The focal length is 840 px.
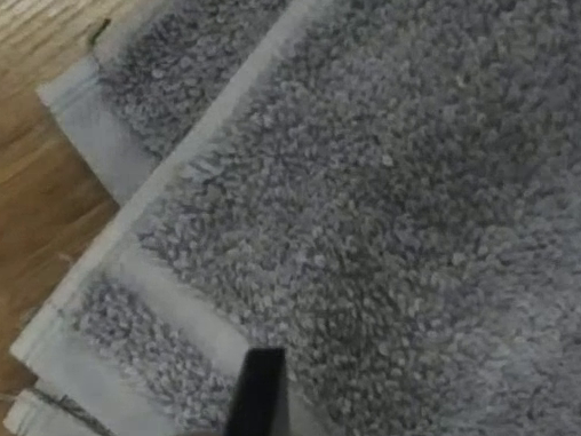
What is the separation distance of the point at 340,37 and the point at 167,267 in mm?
68

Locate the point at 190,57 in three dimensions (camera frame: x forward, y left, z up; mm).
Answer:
(202, 23, 37)

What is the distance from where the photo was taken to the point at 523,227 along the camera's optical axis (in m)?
0.197

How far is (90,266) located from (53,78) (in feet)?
0.147

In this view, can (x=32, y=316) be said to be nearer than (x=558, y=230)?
No

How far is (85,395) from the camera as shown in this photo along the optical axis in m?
0.211

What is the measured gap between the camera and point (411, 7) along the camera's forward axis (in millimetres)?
188

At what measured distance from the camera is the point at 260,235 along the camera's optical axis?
203mm

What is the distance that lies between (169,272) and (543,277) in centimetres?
9.1

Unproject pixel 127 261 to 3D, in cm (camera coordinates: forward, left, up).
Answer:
(20.6, 3.8, -1.1)

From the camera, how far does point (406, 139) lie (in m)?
0.195

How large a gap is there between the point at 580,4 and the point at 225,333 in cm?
11.2

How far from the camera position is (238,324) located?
0.680 ft

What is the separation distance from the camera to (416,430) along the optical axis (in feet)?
0.684

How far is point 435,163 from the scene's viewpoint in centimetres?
19.6

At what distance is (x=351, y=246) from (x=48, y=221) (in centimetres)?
7.5

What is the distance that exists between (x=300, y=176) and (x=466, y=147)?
0.039 meters

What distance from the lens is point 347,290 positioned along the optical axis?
204mm

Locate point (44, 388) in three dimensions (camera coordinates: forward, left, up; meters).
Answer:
(0.220, 0.063, -0.044)
